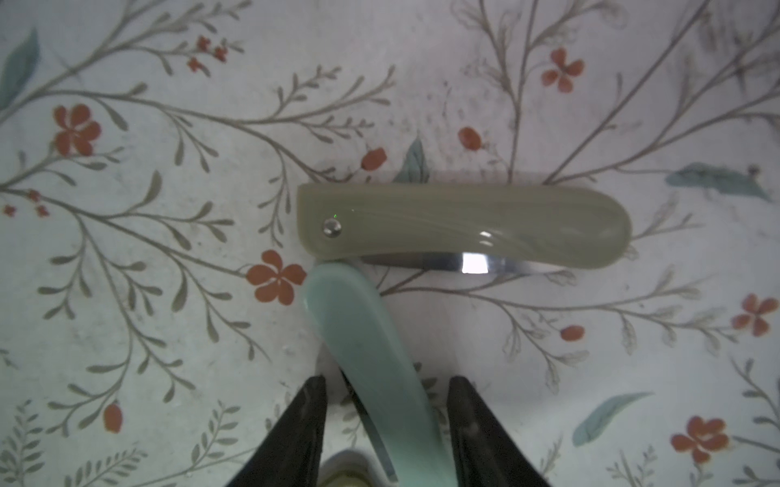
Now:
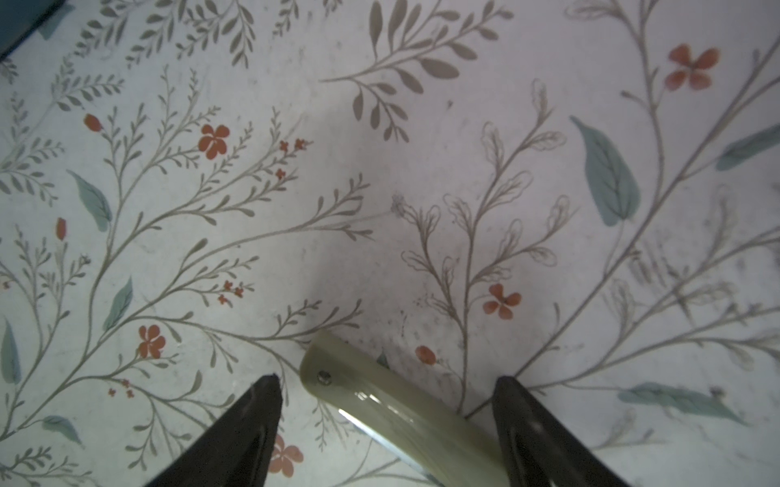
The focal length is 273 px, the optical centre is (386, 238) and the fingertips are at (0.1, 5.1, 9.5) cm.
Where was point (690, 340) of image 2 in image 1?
[740, 116]
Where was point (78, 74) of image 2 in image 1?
out of view
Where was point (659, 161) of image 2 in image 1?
out of view
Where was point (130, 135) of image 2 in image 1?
out of view
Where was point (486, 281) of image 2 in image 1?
[547, 45]
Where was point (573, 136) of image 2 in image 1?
out of view
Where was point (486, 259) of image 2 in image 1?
[552, 16]
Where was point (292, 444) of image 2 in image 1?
[293, 263]
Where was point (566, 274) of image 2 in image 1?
[634, 39]
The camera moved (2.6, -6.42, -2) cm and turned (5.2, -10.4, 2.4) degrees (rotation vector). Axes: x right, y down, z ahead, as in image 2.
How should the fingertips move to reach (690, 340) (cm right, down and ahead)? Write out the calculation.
In image 1: (740, 116)
Lens distortion: small
Without the rotation = (740, 116) rotated by (-5.2, 10.4, -2.4) degrees = (884, 92)
Shift in y = 92 − 340 = -248 px
Pixels from centre = 92 − 238 = -146 px
Depth = (focal length × move down − pixels from centre × move ahead) / shift = (273 × (-6.42) − (-146) × (-2)) / (-248) = (-1752.66 − 292) / (-248) = -2044.66 / (-248) = 8.2 cm
Right of the camera ≈ 9.2 cm
Down from the camera ≈ 2.9 cm
Offset = (right, down, depth) − fingertips = (9.2, 2.9, 8.2) − (0.1, 5.1, 9.5) = (9.1, -2.2, -1.3) cm
Between the fingers? no
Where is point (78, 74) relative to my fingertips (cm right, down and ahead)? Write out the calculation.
In image 1: out of view, so can't triangulate
Estimated depth ≈ 12.5 cm
Right of the camera ≈ -14.2 cm
Down from the camera ≈ -7.0 cm
Offset = (right, down, depth) − fingertips = (-14.2, -7.0, 12.5) − (0.1, 5.1, 9.5) = (-14.3, -12.1, 3.0) cm
Between the fingers? no
